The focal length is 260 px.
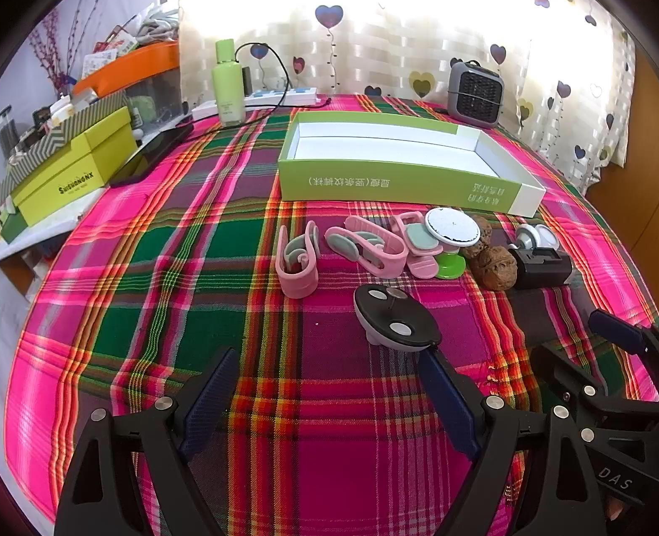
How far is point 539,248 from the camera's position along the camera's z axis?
0.141m

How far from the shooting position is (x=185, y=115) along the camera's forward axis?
473 mm

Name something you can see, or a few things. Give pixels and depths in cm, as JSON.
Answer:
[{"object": "black block", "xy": [541, 268], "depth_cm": 12.9}, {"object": "power strip", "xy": [302, 97], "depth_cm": 40.7}, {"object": "round black disc", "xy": [397, 322], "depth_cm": 10.4}, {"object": "black tablet", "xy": [149, 154], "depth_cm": 27.8}, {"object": "green bottle", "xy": [227, 83], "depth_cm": 29.9}, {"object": "small grey heater", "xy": [474, 94], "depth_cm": 35.7}]

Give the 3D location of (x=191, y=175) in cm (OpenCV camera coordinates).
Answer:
(-15.0, -10.3, 24.1)

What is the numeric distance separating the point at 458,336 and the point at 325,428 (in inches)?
3.21

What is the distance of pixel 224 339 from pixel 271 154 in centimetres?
21.3

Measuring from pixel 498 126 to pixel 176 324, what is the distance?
2.333 feet

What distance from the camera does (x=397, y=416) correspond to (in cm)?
9.6

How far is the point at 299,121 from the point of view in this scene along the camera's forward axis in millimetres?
271

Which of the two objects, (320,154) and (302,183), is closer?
(302,183)

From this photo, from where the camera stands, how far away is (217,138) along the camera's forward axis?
1.022ft

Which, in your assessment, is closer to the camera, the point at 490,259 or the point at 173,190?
the point at 490,259

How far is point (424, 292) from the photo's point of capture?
0.140 m

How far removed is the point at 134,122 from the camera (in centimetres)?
38.4

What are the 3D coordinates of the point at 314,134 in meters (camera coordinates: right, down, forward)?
(-0.018, -0.162, 0.283)

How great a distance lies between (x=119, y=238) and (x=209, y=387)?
193mm

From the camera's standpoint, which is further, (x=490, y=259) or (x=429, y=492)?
(x=490, y=259)

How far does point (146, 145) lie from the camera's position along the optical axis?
308 millimetres
